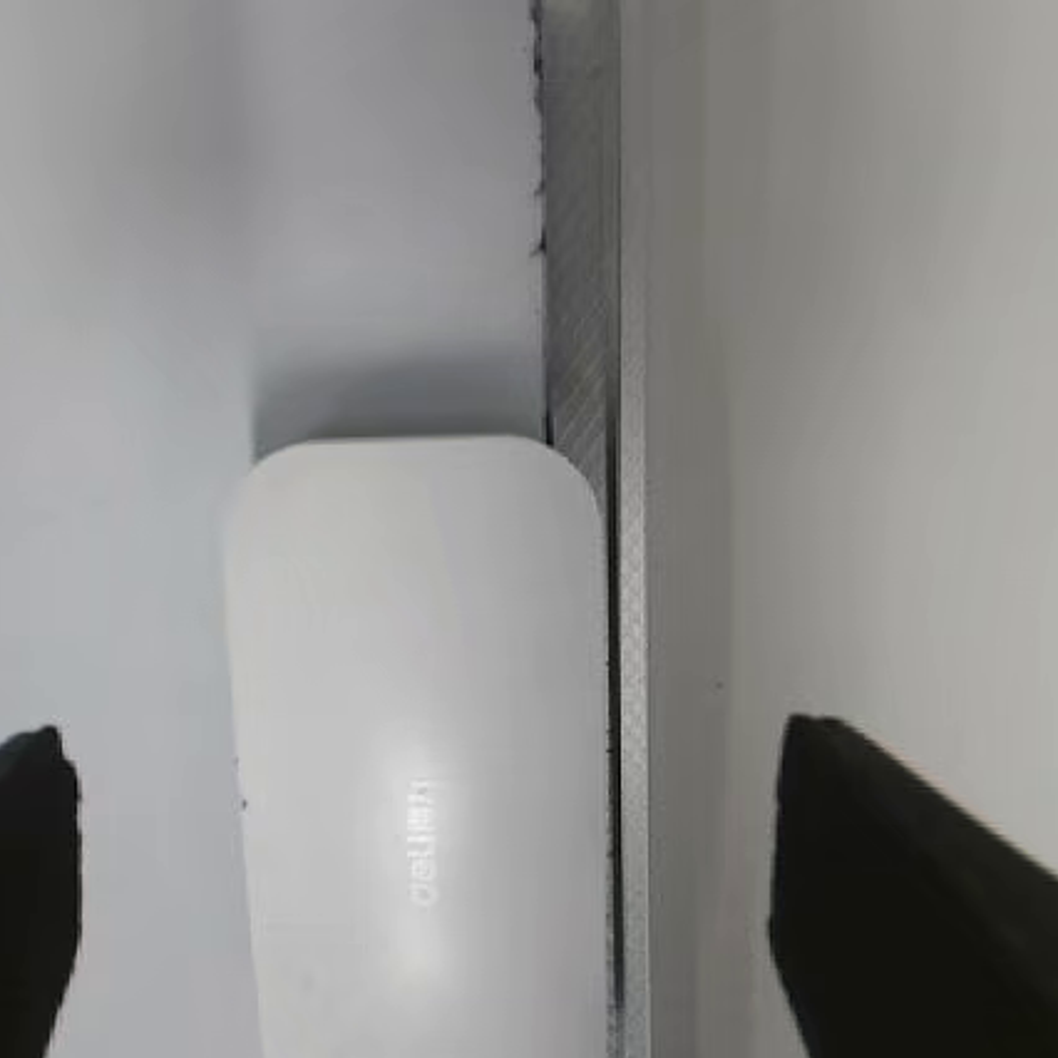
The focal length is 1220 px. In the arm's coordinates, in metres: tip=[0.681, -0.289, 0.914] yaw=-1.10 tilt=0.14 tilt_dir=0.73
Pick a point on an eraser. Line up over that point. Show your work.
Eraser: at (415, 786)
Going straight down, the gripper lands at: (431, 521)
Error right in the picture ≈ -0.004 m
Error up in the picture ≈ -0.053 m
Picture right, in the arm's axes = (cos(yaw), sin(yaw)) = (cos(-1.10), sin(-1.10)) = (0.454, -0.891)
Picture up, in the arm's axes = (-sin(yaw), cos(yaw)) = (0.891, 0.454)
Move = error right × picture right + error up × picture up = -0.004 × (0.454, -0.891) + (-0.053) × (0.891, 0.454) = (-0.049, -0.020) m
New position = tip + move = (0.681, -0.289) + (-0.049, -0.020) = (0.632, -0.309) m
Distance to move = √((-0.049)² + (-0.020)²) = 0.053 m
Lined up already (within 0.02 m)? 0.053 ≥ 0.02, so no
